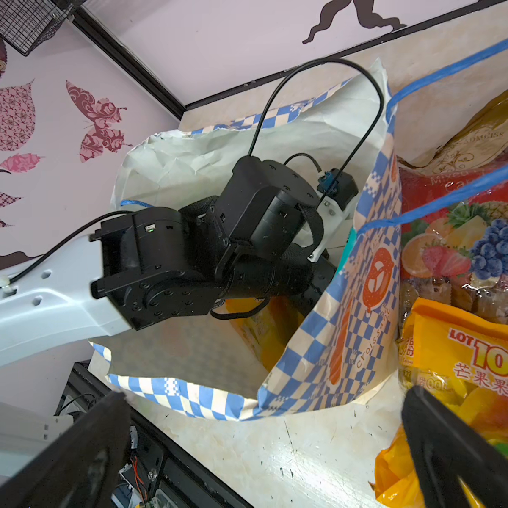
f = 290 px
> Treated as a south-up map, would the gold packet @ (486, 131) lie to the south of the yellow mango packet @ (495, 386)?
yes
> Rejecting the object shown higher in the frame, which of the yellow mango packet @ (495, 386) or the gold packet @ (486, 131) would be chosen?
the yellow mango packet
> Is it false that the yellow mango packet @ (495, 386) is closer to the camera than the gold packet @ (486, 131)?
no
